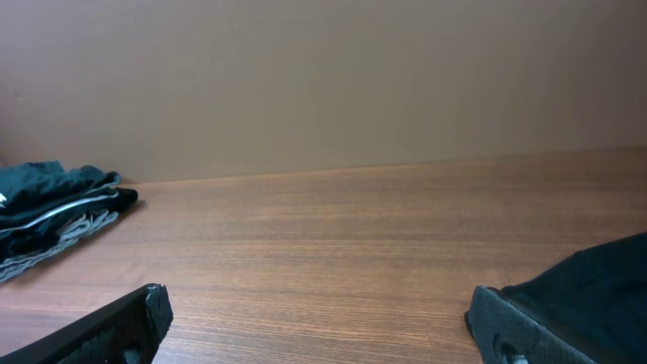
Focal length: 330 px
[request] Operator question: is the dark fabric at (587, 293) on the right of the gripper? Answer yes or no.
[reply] Yes.
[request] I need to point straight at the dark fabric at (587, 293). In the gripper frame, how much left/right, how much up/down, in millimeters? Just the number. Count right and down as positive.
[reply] [235, 139]
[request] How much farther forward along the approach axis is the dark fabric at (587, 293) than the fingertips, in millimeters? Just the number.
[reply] 150
